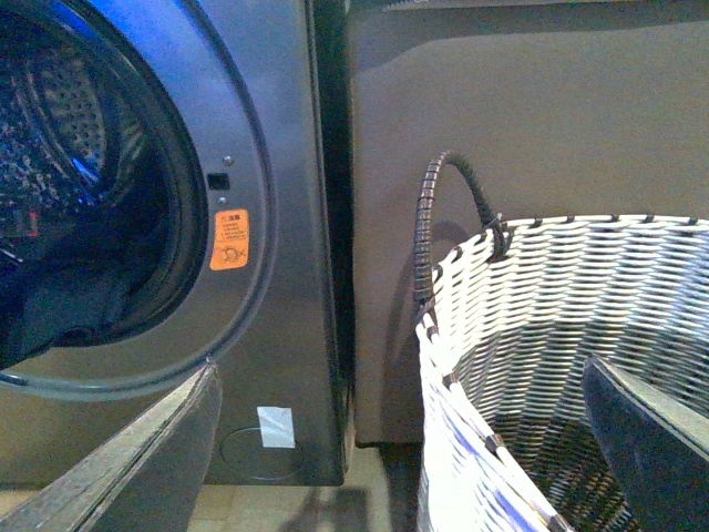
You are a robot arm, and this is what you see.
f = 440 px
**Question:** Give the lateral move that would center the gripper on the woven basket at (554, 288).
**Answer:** 0.19 m right

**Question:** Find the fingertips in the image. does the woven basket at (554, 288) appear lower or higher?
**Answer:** higher

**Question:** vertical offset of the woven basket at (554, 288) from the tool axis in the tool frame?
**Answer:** 0.16 m down

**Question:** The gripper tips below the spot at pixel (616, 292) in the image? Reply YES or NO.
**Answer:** YES

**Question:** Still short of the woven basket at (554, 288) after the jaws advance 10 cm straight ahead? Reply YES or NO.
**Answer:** YES

